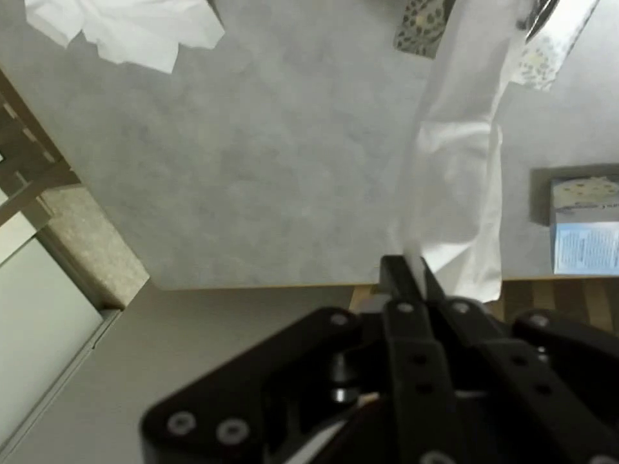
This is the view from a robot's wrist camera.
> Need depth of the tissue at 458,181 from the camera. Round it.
17cm
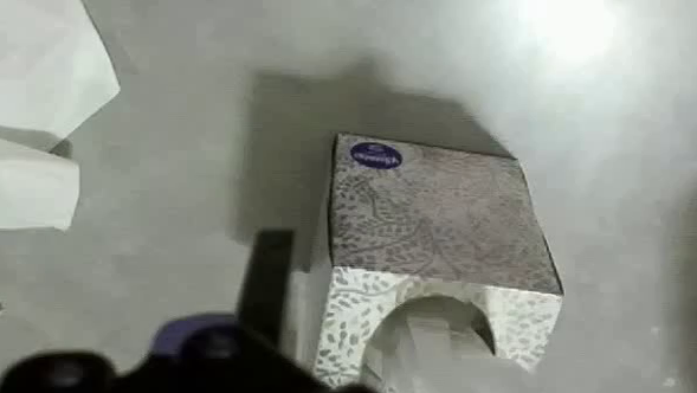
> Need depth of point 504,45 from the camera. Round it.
48cm
